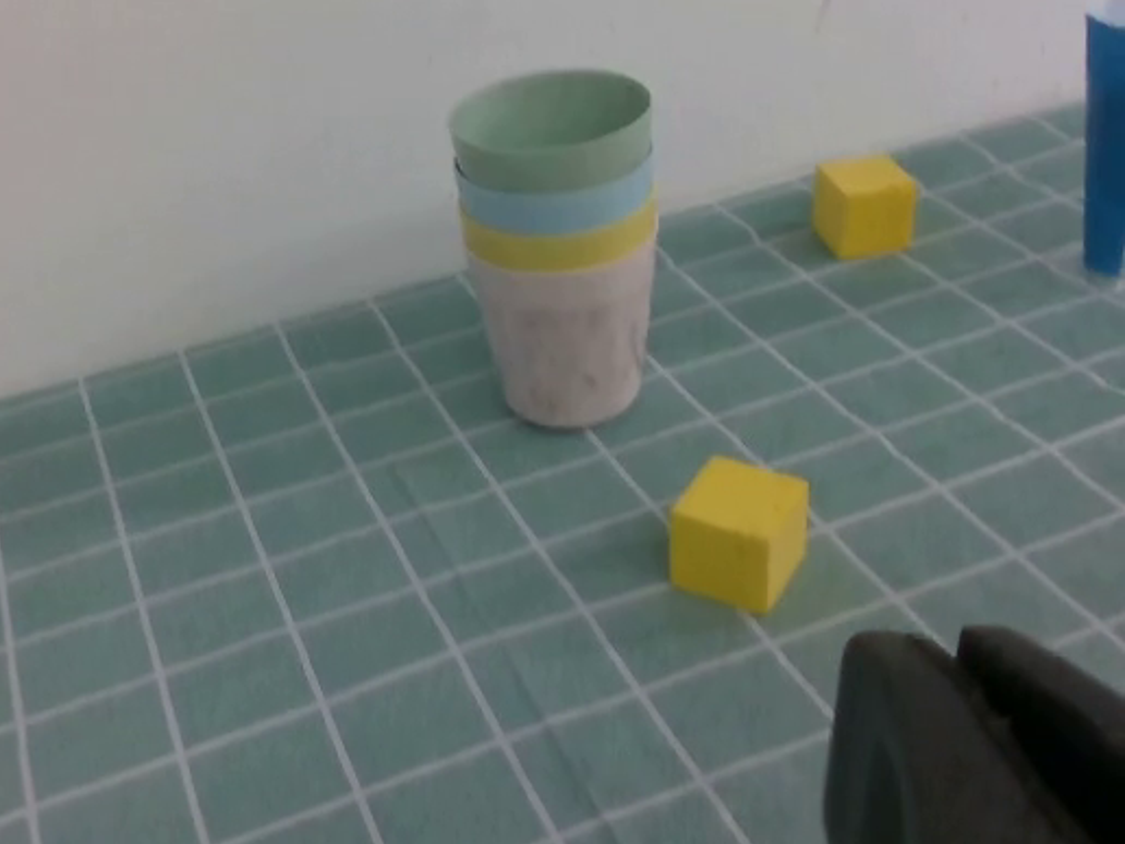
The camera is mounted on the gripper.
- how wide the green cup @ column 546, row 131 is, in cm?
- It measures about 7.6 centimeters.
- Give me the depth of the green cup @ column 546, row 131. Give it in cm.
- It's roughly 53.5 centimeters from the lens.
